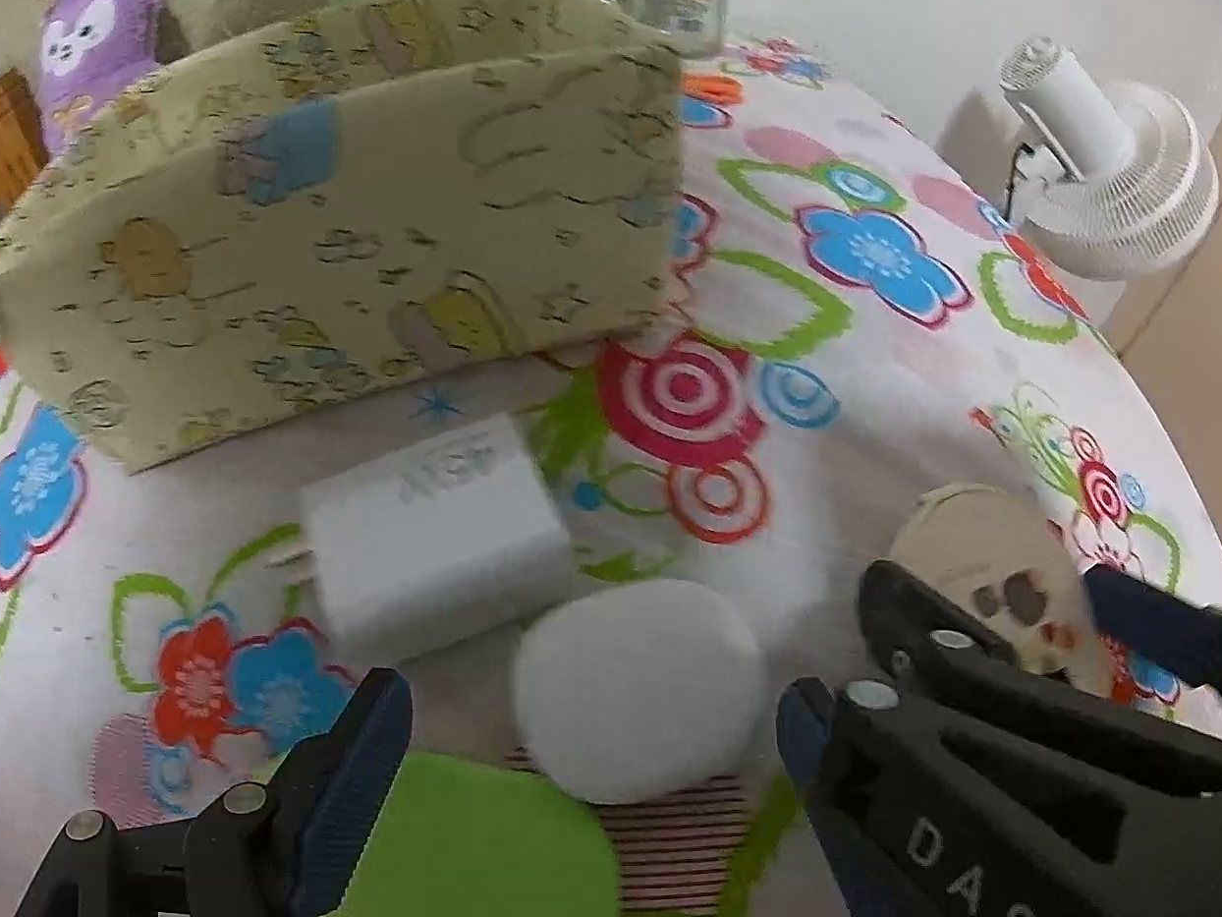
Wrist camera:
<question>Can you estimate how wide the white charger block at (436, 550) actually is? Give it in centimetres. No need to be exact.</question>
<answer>Around 6 centimetres.</answer>
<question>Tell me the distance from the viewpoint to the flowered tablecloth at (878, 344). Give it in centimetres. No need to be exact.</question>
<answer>Around 19 centimetres.</answer>
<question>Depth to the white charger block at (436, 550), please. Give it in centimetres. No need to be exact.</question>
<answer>Around 13 centimetres.</answer>
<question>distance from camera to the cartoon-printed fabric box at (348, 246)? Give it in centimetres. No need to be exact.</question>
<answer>Around 12 centimetres.</answer>
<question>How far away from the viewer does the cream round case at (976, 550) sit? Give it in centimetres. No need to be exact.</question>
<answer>Around 13 centimetres.</answer>
